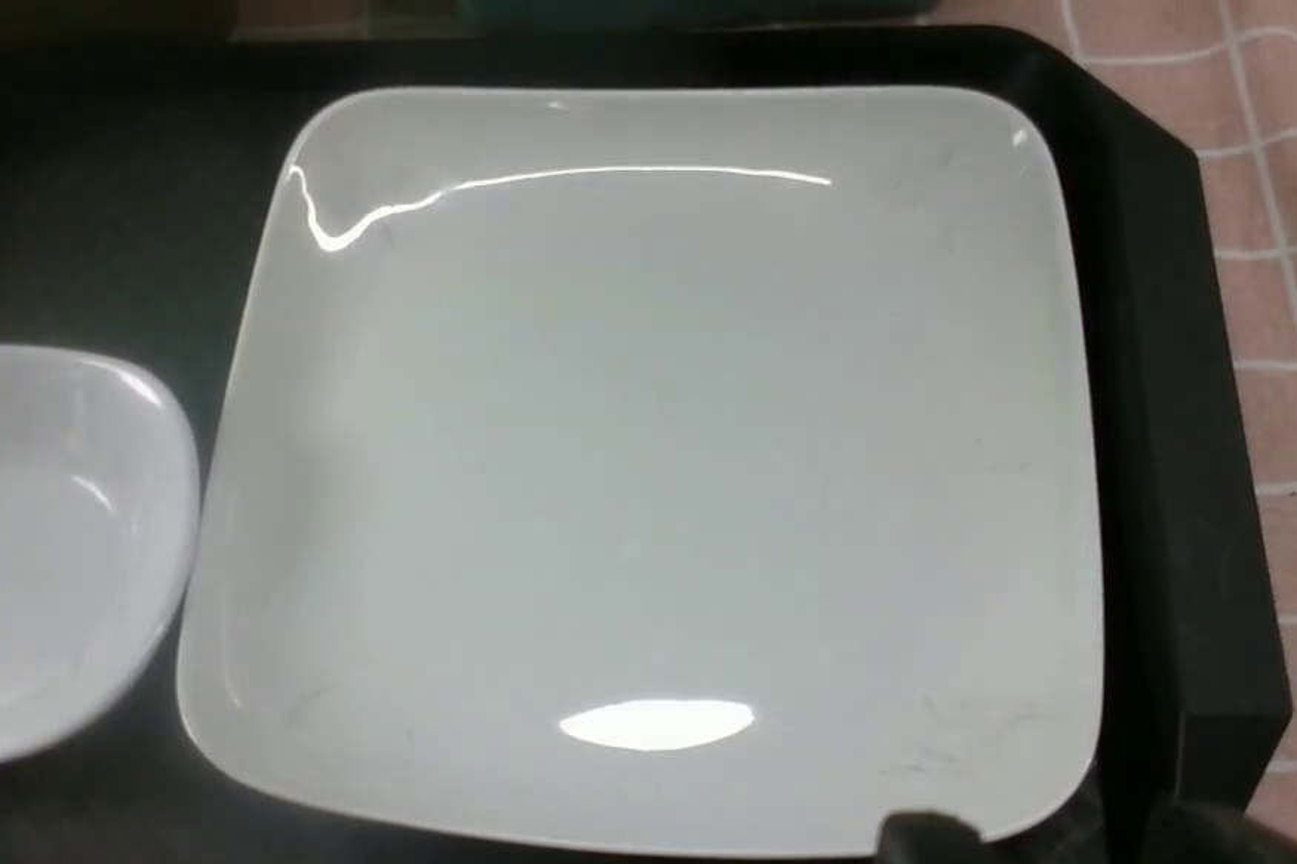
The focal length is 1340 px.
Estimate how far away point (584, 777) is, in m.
0.34
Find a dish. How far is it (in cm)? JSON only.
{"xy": [648, 568], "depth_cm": 37.3}
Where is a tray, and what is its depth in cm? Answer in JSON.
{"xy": [30, 212], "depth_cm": 45.2}
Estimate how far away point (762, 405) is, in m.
0.39
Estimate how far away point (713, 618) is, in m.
0.36
